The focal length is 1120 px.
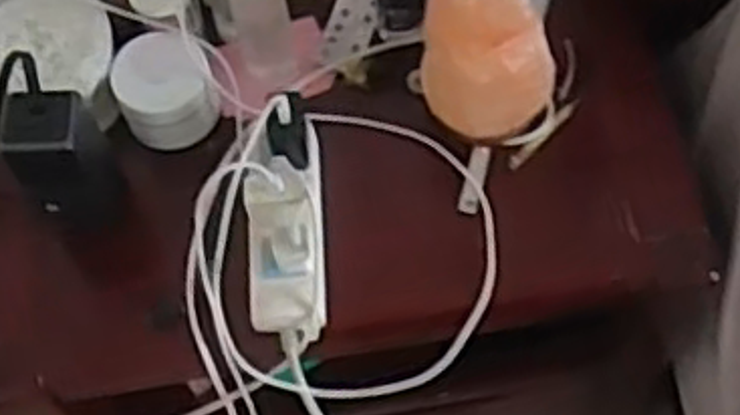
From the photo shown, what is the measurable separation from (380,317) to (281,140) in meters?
0.168

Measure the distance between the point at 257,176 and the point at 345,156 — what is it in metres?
0.112

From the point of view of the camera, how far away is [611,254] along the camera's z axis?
3.328 ft

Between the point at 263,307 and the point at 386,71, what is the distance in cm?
23.8

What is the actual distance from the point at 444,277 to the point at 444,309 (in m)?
0.027

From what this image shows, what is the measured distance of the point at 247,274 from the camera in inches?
33.88

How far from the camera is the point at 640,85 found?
95.8 centimetres

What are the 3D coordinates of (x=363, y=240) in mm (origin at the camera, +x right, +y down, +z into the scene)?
(-4, 27, 911)

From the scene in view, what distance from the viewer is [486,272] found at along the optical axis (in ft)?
2.913

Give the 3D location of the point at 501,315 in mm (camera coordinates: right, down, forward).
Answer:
(126, 103, 1069)

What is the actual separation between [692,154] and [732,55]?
3.73 inches

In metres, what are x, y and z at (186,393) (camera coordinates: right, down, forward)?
(-0.170, 0.173, 1.060)

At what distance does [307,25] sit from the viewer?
997 mm

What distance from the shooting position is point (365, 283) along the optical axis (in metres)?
0.910

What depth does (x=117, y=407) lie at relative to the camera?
102.3cm

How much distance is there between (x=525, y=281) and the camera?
105.2 cm

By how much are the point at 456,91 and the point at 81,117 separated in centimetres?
28.2

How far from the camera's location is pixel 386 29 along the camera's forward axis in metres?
0.974
